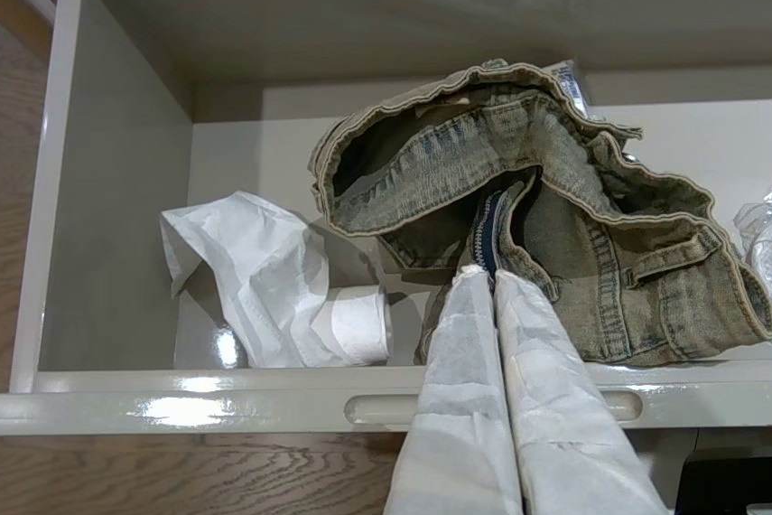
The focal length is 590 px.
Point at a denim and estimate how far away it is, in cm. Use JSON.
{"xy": [479, 148], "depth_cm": 32.6}
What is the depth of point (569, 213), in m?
0.295
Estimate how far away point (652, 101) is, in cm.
49.2
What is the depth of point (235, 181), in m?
0.504
